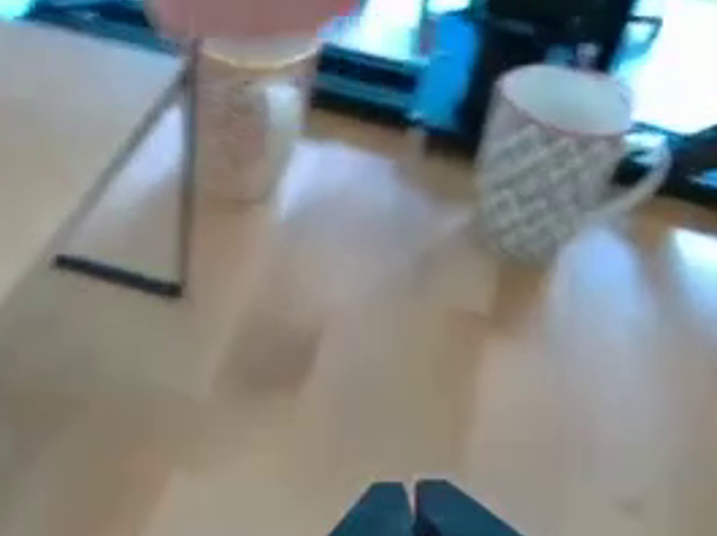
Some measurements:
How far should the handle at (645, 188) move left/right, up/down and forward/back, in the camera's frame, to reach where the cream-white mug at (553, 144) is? Left by 69 mm, up by 18 mm, back by 38 mm.
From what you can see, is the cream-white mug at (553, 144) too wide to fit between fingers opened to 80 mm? Yes.
